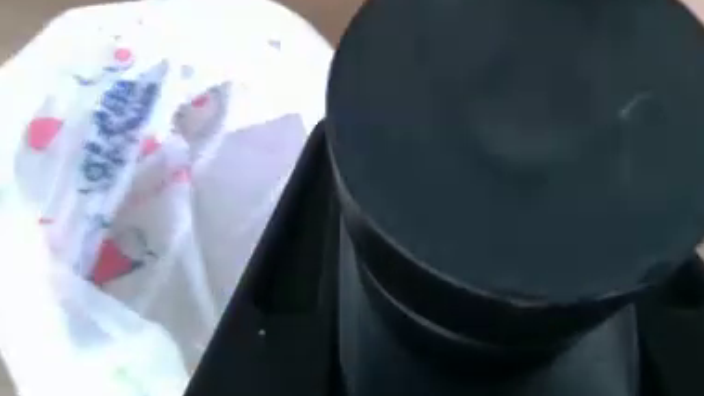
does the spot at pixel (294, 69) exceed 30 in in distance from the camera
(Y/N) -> N
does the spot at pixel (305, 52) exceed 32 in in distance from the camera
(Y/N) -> N
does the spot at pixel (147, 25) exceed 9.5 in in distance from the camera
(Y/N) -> Y
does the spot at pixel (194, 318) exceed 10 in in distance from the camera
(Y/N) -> Y
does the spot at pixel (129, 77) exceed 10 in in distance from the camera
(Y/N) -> Y
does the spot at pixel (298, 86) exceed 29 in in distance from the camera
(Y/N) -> N
